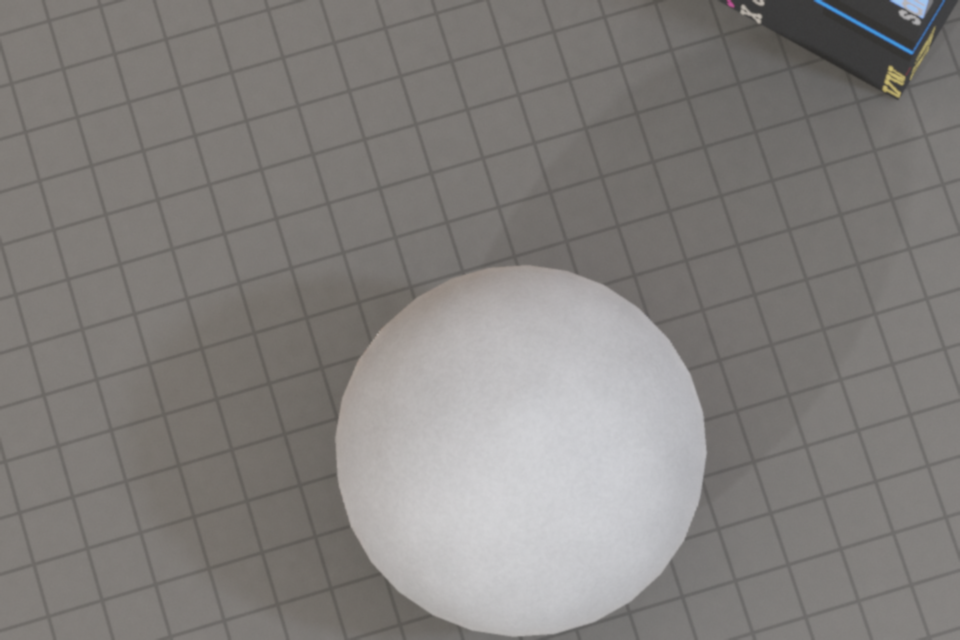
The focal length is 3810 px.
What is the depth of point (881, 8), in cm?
70.2
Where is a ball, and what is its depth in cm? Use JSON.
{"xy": [520, 451], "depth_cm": 65.3}
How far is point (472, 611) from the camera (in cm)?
67.0
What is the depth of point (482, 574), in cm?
66.1
